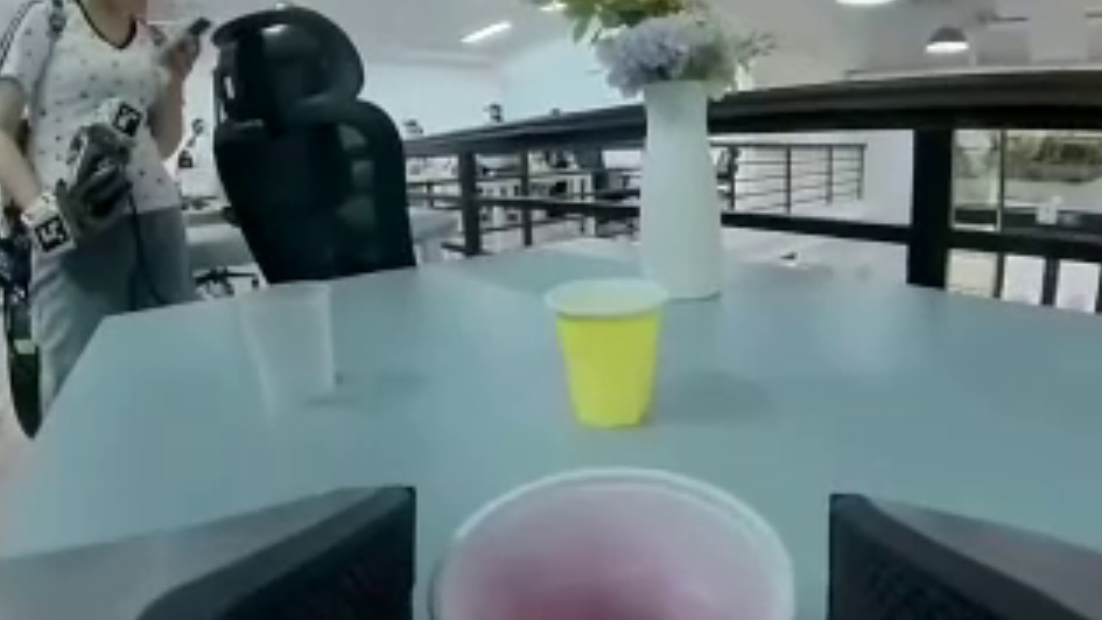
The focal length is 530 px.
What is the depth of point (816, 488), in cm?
24.4
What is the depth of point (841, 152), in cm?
636.3
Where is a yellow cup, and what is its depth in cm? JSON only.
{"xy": [606, 348], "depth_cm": 29.5}
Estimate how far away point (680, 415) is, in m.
0.331
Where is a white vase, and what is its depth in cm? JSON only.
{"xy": [683, 190], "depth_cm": 56.8}
